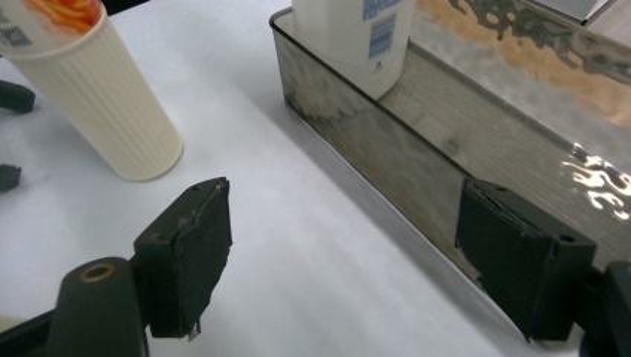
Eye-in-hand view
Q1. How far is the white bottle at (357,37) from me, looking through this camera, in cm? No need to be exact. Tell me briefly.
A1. It's about 21 cm away.

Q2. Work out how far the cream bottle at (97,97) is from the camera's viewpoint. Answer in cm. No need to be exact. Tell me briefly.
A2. Around 18 cm.

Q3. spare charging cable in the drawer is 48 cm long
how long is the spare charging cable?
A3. The spare charging cable is 48 cm long.

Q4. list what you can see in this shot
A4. A ribbed cream container, a white container with a barcode, a see-through grey bin, a white surface and two black gripper fingers.

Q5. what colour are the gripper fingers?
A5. The gripper fingers are black.

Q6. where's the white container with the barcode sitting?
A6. in the clear grey-tinted bin

